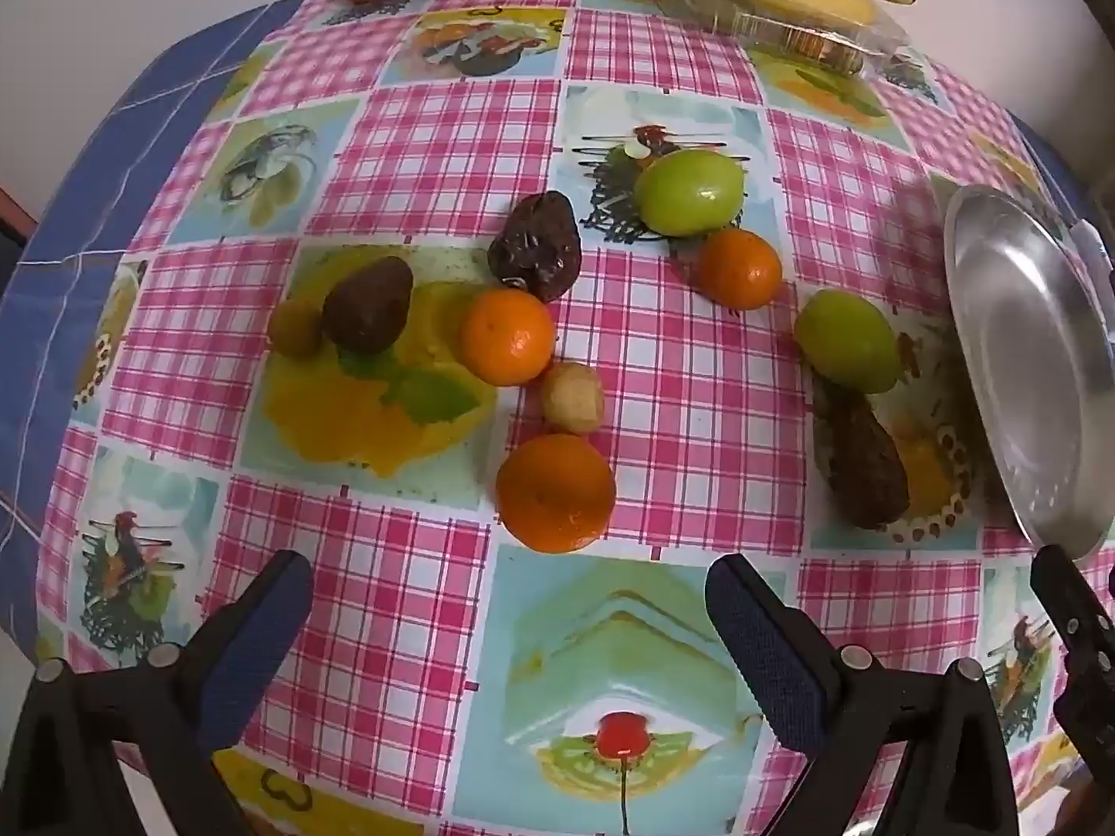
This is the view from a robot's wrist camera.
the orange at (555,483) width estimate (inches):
1.6
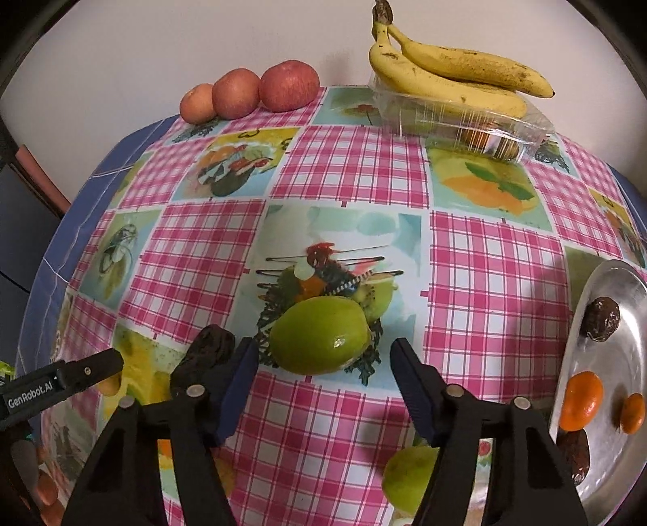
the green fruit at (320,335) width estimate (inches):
1.9
